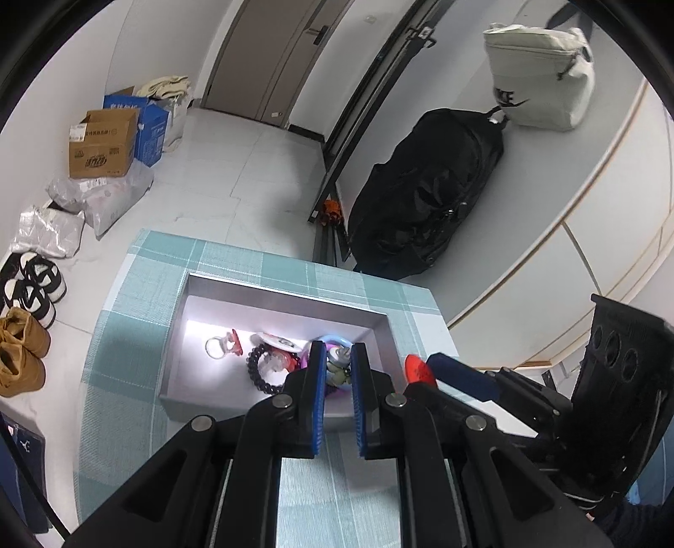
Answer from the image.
[request] Out of the spot at pixel <423, 255> and the spot at pixel <378, 495>, which one is the farther away?
[reply] The more distant is the spot at pixel <423, 255>.
[request] Could you tell me how far apart the spot at pixel <187, 304> and the spot at pixel <507, 98> really are?
[reply] 57.8 cm or so.
[request] Tell me which of the spot at pixel <451, 92> and the spot at pixel <187, 304> is more distant from the lens.
[reply] I think the spot at pixel <451, 92>.
[request] From where this photo was taken, how far away is the spot at pixel <507, 98>?
[reply] 30.3 cm.
[request] Distance from camera to the spot at pixel <142, 311>: does it exceed 30 cm? (yes/no)
[reply] No
[request] Is the spot at pixel <296, 404> less than 4 cm from the camera? (yes/no)
[reply] No
